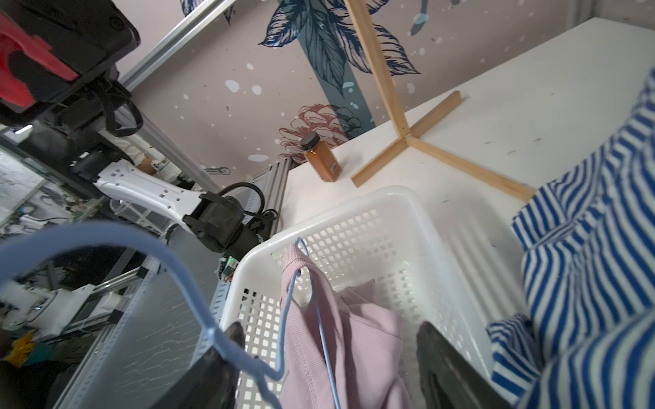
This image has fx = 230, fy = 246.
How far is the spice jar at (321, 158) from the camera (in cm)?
49.1
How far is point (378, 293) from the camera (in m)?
0.311
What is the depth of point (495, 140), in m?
0.374
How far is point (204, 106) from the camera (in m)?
0.626
